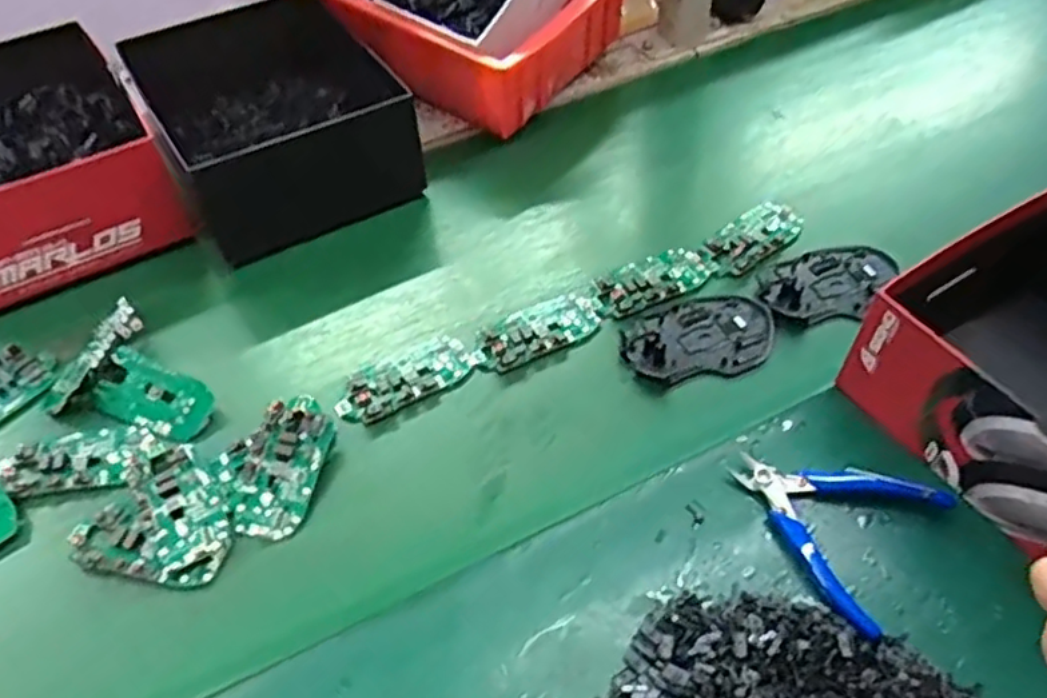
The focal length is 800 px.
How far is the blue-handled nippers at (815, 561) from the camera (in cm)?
47.7
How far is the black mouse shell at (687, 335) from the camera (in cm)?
58.1
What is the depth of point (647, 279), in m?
0.615
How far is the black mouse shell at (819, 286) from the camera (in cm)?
61.4
